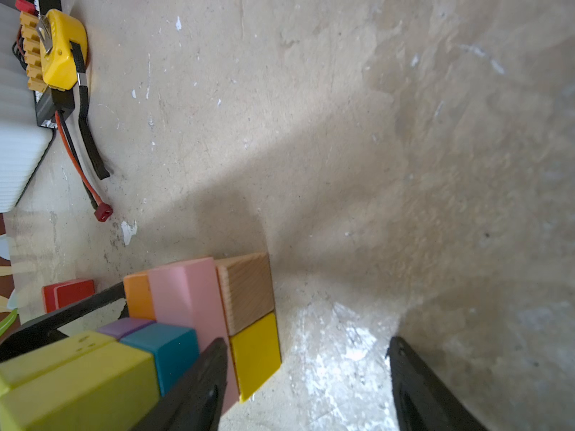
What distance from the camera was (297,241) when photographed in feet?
0.399

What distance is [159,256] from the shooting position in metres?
0.202

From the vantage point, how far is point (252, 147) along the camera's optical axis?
5.31 inches

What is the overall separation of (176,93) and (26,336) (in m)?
0.185

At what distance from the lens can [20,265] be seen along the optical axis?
1.679ft

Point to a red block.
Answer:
[69, 293]

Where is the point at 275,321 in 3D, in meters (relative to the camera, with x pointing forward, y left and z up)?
(0.132, 0.006, -0.053)

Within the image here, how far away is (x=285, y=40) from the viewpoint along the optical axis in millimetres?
118

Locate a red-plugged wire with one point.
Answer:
(104, 213)

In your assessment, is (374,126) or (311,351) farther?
(311,351)

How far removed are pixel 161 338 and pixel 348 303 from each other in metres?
0.075

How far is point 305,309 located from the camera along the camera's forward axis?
0.121m

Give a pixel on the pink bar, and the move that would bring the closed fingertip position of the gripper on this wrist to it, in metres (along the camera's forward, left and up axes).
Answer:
(186,295), offset (0.005, 0.046, 0.021)

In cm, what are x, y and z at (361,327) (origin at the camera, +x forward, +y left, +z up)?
(10.4, -3.3, -4.6)

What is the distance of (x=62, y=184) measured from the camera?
333 millimetres

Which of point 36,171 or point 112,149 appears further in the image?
point 36,171

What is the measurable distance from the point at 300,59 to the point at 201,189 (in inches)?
3.78

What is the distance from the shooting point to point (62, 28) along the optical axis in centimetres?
23.9

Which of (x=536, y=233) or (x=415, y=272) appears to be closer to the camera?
(x=536, y=233)

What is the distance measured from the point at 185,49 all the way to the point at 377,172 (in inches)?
5.89
